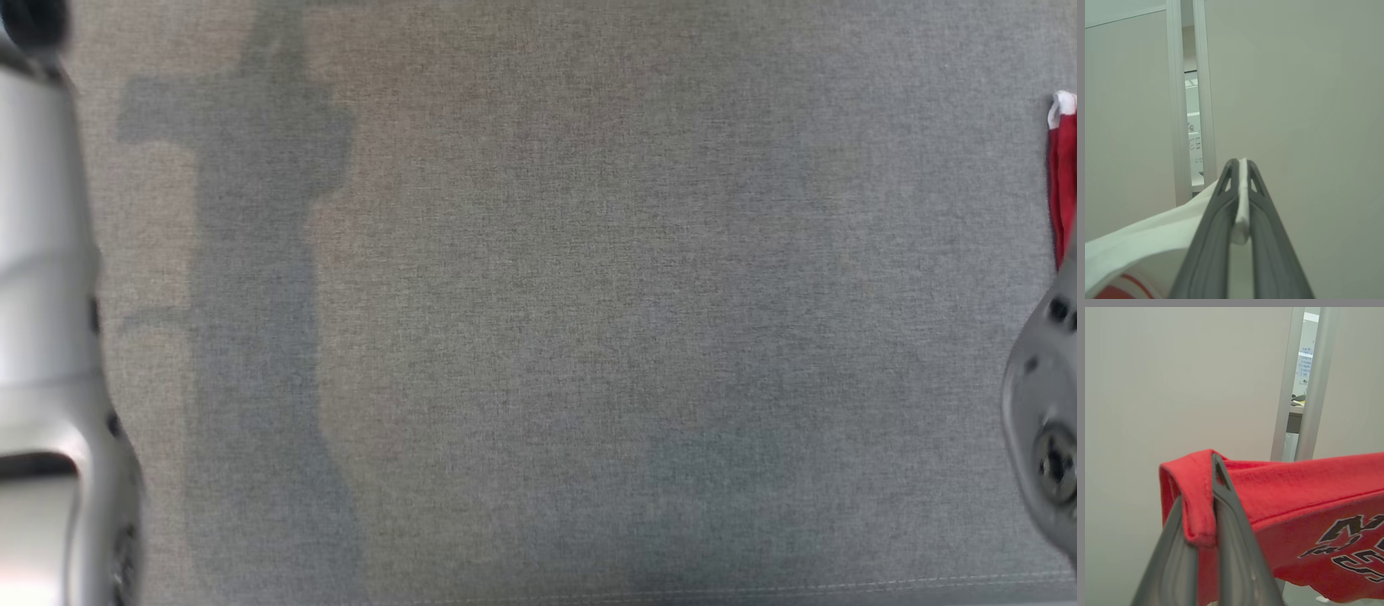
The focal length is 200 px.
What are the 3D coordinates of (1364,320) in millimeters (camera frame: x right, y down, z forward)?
(294, -310, 482)

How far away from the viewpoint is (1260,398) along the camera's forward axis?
447 mm

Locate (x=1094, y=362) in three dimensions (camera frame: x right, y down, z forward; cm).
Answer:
(-27.0, -18.5, 34.7)

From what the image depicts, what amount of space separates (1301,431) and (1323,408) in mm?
70

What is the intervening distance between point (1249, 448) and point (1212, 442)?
0.272ft

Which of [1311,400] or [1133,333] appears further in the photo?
[1311,400]

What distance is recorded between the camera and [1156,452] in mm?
406

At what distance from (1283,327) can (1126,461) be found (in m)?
0.437

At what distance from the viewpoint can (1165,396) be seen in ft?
1.292

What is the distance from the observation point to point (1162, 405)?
0.395 metres

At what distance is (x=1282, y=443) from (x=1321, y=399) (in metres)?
0.132

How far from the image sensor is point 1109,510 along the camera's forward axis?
0.401 metres

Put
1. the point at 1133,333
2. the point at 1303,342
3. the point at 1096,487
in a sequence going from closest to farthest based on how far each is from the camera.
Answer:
1. the point at 1133,333
2. the point at 1096,487
3. the point at 1303,342

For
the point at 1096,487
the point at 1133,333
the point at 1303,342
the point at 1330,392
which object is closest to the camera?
the point at 1133,333

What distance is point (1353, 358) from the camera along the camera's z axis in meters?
0.489

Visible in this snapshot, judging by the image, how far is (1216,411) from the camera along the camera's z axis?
0.427 meters

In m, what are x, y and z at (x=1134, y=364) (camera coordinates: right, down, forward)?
(-0.195, -0.184, 0.368)

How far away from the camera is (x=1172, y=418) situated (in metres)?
0.405

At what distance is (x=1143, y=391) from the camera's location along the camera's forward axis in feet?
1.248

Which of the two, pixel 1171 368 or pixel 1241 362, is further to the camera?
pixel 1241 362

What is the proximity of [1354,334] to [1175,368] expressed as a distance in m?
0.408

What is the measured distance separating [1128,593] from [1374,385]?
30.03 inches

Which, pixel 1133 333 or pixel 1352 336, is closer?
pixel 1133 333
